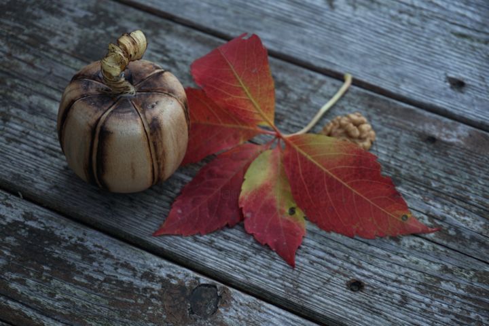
depth to the pumpkin stem at pixel (121, 61): 11.9 inches
direct distance the pumpkin stem at pixel (121, 61)–the leaf stem at pixel (327, 105): 4.9 inches
sensor-to-leaf stem at pixel (327, 105) distance: 15.3 inches
the spot at pixel (414, 189) z-depth: 14.4 inches
distance from camera to the spot at pixel (51, 180): 13.9 inches
